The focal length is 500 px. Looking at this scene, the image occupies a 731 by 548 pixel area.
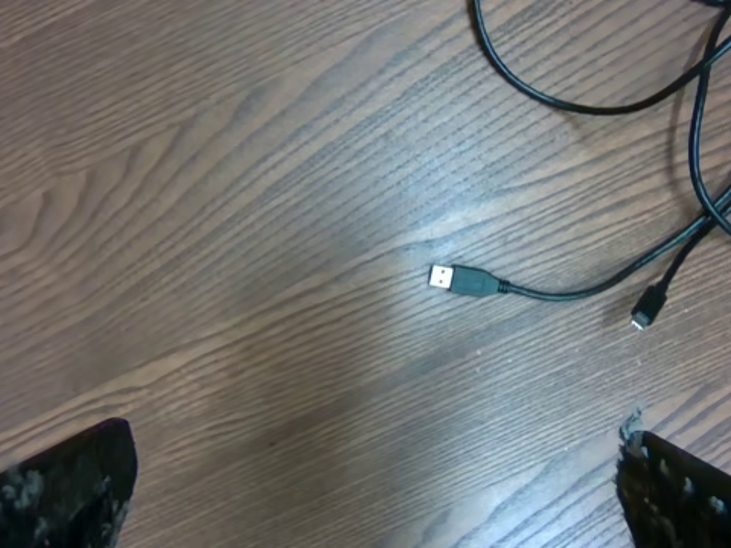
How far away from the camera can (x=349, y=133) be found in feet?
0.987

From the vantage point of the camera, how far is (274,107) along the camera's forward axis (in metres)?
0.303

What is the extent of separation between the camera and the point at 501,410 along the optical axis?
30.0 centimetres

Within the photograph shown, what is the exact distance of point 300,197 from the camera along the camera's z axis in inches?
11.92

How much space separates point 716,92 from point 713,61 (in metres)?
0.020

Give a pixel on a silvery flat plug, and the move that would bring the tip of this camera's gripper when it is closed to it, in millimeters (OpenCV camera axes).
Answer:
(459, 282), offset (53, -29, 198)

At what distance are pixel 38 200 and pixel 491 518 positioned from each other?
34.1 centimetres

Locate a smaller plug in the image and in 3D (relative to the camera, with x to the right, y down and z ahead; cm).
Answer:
(641, 318), at (16.1, 2.6, 28.1)

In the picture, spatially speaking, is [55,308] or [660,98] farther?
[55,308]

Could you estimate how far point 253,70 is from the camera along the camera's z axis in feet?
0.994

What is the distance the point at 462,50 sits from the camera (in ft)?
0.974

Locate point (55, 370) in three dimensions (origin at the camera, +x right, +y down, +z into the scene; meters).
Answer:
(-0.192, 0.060, 0.312)

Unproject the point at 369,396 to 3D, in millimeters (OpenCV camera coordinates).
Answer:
(3, 75, 303)

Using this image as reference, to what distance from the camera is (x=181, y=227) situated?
306 mm

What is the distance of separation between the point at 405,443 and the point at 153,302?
178 mm

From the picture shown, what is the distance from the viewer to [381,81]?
29.9 centimetres

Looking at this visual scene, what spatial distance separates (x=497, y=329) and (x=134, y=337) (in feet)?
0.729
